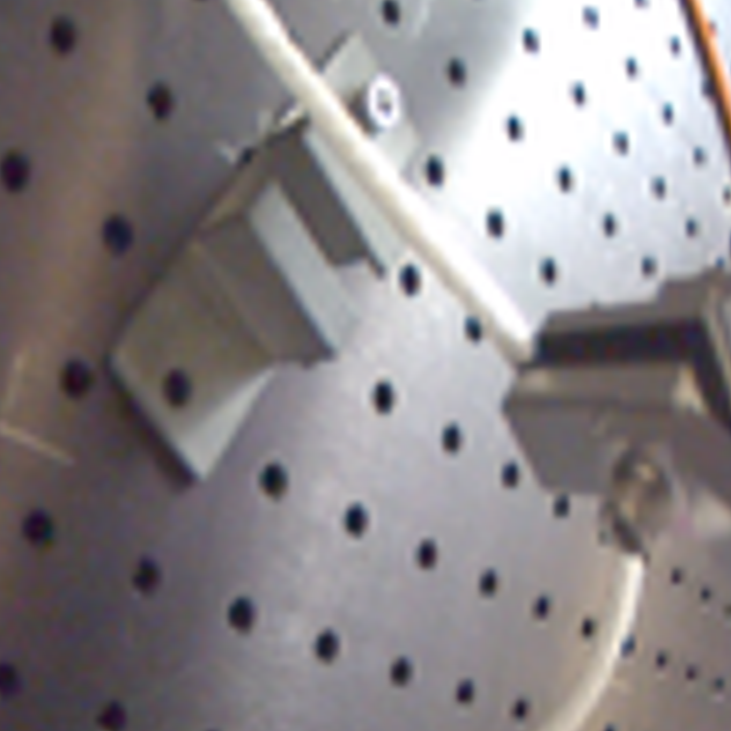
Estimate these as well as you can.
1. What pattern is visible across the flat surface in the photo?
Rows of dark round holes
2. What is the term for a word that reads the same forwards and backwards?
A word that reads the same forwards and backwards is called a palindrome.
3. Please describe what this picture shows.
The picture shows a grey perforated surface with angular grey fixtures mounted on it and pale cables running across it.
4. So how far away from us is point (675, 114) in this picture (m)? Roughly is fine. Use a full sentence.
From the lens, point (675, 114) is about 0.28 m away.
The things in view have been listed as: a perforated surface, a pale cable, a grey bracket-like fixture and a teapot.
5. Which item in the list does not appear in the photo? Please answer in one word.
Teapot
